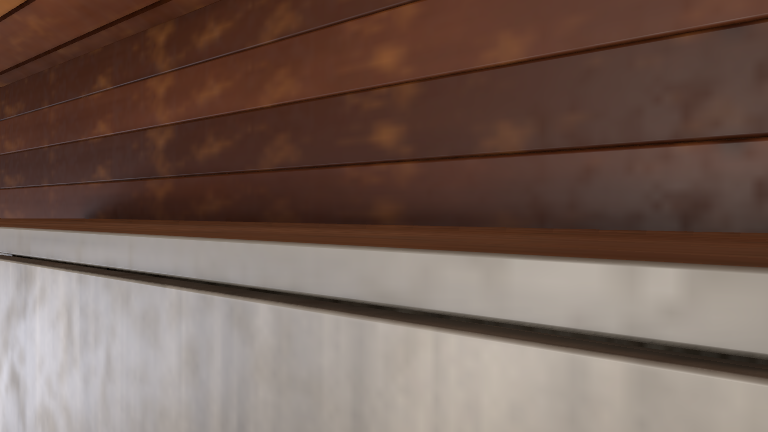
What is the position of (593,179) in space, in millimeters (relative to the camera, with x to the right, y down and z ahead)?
(147, -26, 515)

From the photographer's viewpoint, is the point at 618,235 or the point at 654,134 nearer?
the point at 618,235

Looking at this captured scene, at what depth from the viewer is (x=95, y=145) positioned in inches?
45.31

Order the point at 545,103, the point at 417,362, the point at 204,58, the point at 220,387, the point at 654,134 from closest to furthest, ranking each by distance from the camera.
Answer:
the point at 417,362 < the point at 220,387 < the point at 654,134 < the point at 545,103 < the point at 204,58

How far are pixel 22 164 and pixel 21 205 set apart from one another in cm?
7.9

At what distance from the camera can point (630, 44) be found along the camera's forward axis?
0.495 m

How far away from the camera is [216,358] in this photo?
27.5 centimetres

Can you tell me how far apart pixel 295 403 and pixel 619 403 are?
0.383 feet

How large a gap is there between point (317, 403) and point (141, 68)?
90.5 cm

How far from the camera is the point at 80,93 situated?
1.196 meters

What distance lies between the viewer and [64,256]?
16.01 inches

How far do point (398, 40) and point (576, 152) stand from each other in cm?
21.4

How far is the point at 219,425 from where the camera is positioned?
274 millimetres

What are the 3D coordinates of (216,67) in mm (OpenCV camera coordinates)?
(-202, -179, 886)

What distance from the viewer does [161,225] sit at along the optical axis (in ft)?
1.865

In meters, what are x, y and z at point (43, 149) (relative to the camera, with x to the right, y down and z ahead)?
(-0.613, -0.120, 1.321)

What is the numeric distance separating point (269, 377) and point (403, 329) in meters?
0.069

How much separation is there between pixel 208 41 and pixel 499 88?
0.460 meters

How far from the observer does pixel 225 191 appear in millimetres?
870

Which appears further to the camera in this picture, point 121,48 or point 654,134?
point 121,48

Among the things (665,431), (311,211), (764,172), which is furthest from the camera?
(311,211)

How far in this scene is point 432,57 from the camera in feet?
2.058

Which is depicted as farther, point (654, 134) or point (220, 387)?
point (654, 134)
